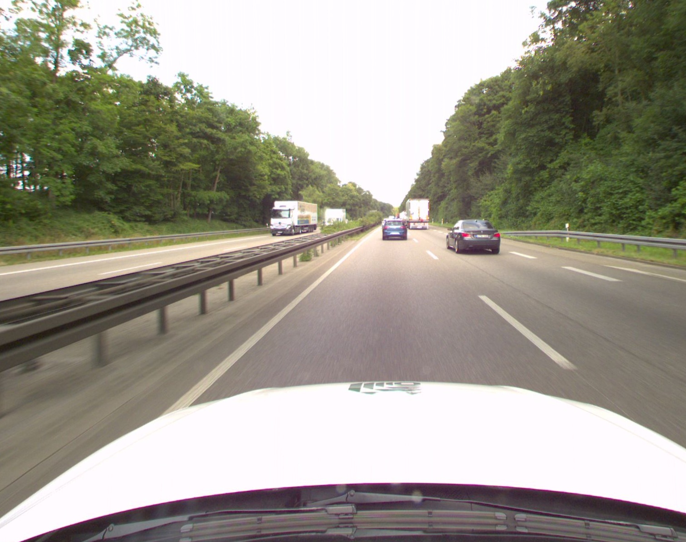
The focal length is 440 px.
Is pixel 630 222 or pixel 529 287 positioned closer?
pixel 529 287

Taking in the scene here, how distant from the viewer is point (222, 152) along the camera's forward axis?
48732 mm

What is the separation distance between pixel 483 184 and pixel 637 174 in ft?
108

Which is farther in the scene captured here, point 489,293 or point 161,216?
point 161,216

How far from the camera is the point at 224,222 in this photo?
57.0 metres

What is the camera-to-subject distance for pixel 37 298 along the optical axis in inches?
263

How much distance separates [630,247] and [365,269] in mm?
11006

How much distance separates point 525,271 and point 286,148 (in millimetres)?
68178

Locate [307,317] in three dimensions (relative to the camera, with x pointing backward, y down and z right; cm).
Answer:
(-705, 68, -53)

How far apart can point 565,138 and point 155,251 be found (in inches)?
1159

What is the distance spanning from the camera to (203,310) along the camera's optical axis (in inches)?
306

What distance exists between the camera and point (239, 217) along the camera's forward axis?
2406 inches

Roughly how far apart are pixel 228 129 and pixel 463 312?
4898 cm

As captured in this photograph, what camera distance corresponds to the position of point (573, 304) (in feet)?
24.3

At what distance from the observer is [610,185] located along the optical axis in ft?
68.8

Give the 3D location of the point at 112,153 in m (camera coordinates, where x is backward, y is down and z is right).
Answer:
(-30.74, -8.07, -15.65)

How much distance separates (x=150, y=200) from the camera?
39.8m

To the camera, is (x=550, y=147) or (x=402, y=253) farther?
(x=550, y=147)

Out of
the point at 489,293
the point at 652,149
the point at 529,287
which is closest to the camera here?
the point at 489,293

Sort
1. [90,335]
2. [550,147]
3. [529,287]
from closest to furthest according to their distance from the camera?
[90,335], [529,287], [550,147]

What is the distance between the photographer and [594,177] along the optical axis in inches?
910

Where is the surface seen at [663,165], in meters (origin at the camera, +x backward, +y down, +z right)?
(-17.27, -4.39, 13.63)

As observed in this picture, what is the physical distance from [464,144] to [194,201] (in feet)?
111
